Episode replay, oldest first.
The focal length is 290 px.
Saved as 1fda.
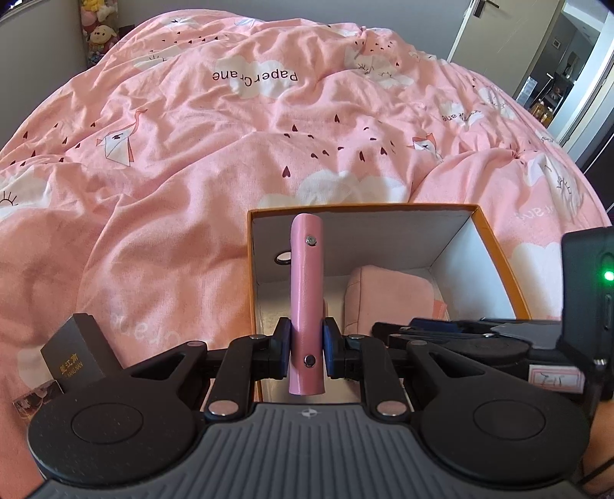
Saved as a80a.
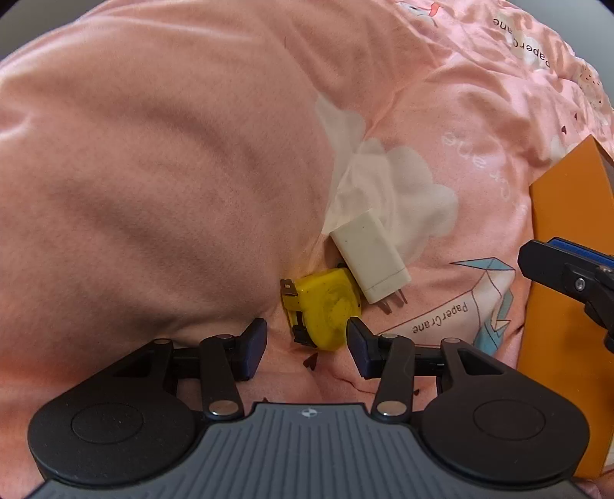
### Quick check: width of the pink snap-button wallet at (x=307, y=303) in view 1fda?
0.016 meters

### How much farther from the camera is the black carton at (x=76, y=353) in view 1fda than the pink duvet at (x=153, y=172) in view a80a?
0.098 meters

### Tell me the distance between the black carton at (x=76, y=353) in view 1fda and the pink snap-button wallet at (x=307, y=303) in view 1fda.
0.214 meters

